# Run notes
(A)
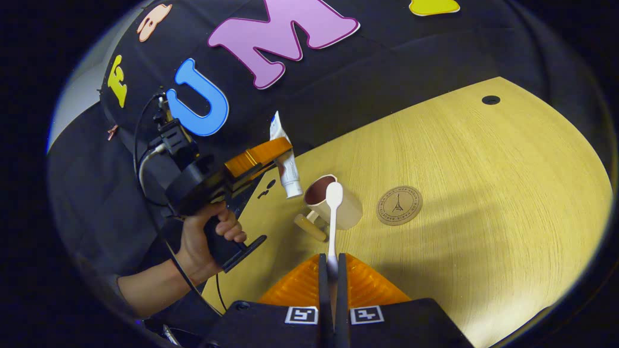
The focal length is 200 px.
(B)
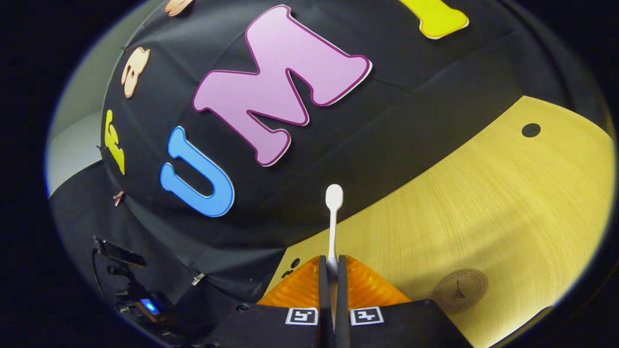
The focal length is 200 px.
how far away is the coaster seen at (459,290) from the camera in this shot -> 16.1 cm
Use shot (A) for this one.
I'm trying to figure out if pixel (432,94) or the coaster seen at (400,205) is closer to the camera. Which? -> The coaster seen at (400,205)
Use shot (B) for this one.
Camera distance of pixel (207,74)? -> 35.7 cm
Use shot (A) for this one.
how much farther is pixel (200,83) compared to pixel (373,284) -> 41.6 cm
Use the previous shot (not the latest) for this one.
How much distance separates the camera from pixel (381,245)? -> 28.0 cm
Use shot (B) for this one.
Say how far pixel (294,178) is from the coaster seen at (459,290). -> 46.2 cm
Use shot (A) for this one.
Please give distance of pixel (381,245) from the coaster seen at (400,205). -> 8.6 cm
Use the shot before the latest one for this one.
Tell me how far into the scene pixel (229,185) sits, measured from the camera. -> 24.5 cm
